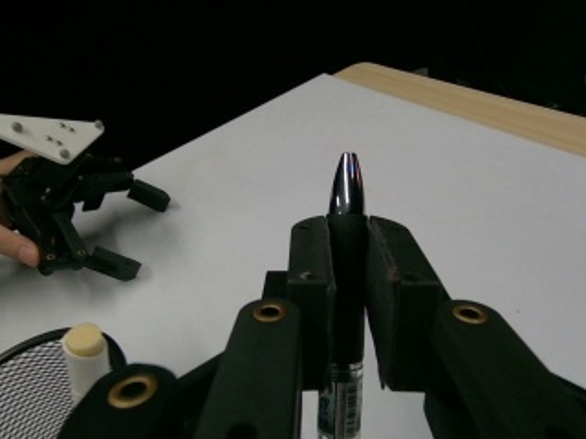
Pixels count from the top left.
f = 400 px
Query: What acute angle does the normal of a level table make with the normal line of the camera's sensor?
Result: 50 deg.
